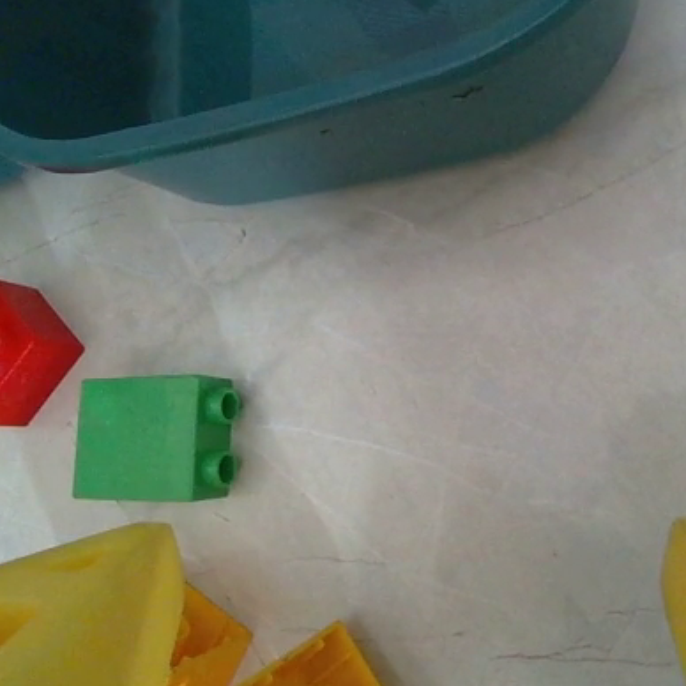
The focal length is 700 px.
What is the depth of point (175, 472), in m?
0.17
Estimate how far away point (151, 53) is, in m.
0.21
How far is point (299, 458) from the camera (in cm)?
17.9
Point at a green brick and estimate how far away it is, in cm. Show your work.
Position in the image: (152, 435)
Endpoints: (76, 438), (230, 438)
Span in pixels = 230 − 76 = 154 px
True span ≈ 4.1 cm
Depth = focal length × true span / span in pixels = 700 × 4.1 / 154 = 18.6 cm
